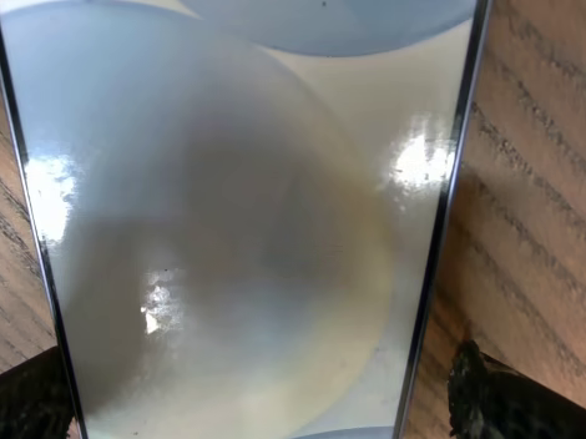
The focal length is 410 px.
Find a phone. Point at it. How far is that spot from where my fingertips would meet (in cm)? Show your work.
Where the fingertips would meet: at (266, 368), depth ≈ 9.5 cm
Phone: at (237, 126), depth ≈ 7.3 cm
Forward = object depth - fingertip depth = 7.3 - 9.5 = -2.2 cm
Right of the fingertips ≈ -0.5 cm
Down from the fingertips ≈ -5.1 cm
Distance = √(forward² + right² + down²) = √((-2.2)² + (-0.5)² + (-5.1)²) = 5.6 cm
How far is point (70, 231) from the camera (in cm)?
8.0
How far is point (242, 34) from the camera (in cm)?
6.7
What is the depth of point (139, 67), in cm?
6.9
